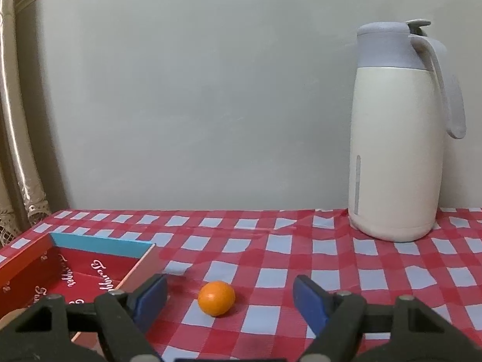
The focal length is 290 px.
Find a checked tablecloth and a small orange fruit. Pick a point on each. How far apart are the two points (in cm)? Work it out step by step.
Checked tablecloth: pixel (432, 278), depth ~ 24.3 cm
Small orange fruit: pixel (216, 298), depth ~ 24.2 cm
Difference in the image plane ~ 22.5 cm
Depth difference = 24.3 - 24.2 = 0.1 cm
Straight-line distance = sqrt(difference in the image plane**2 + depth difference**2) = sqrt(22.5**2 + 0.1**2) = 22.5 cm
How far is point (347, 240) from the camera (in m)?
0.34
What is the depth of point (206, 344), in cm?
22.1
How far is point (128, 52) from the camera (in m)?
0.45
